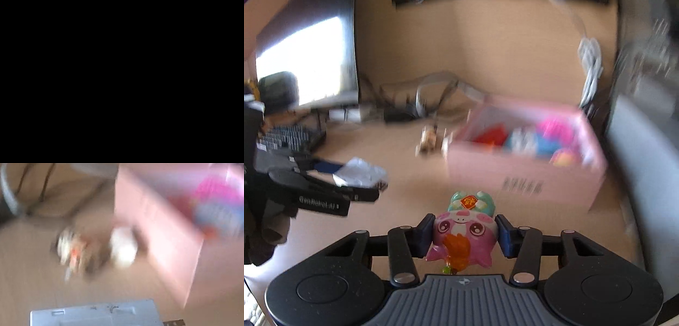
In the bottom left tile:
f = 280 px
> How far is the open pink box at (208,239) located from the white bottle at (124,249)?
102 mm.
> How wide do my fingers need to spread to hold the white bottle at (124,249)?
30 mm.
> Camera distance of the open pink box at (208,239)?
217 mm.
